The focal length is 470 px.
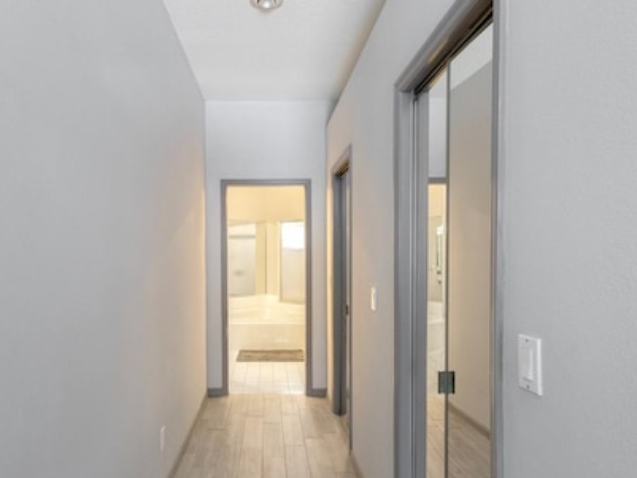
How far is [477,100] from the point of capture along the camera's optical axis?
144cm

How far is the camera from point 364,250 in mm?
2609

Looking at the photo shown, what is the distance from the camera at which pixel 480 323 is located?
4.68 feet

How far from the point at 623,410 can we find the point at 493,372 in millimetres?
387

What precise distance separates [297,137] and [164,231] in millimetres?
2164

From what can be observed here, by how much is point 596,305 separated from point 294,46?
9.24 ft

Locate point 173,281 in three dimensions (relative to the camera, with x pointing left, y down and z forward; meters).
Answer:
(0.87, 0.26, 2.70)

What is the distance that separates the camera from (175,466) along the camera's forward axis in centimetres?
267

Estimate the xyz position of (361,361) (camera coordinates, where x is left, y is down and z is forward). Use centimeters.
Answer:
(-24, 71, 273)

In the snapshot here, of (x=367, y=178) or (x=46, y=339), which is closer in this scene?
(x=46, y=339)

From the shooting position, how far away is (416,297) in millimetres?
1926

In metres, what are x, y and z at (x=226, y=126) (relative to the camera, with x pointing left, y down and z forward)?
(0.86, -1.03, 4.26)

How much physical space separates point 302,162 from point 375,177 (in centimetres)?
205

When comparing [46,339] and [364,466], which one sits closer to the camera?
[46,339]

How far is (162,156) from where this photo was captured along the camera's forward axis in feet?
8.04

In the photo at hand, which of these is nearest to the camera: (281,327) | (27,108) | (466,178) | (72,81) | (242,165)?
(27,108)

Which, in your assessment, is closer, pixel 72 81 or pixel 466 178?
pixel 72 81

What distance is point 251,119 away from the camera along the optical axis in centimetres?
430

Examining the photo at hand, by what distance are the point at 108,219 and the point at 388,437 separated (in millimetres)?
1527

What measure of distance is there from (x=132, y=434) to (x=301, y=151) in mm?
3057

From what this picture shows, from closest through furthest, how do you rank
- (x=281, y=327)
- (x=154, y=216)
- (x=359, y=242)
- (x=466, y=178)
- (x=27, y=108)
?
(x=27, y=108) < (x=466, y=178) < (x=154, y=216) < (x=359, y=242) < (x=281, y=327)

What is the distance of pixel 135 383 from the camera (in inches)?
73.9

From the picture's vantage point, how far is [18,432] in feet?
3.14
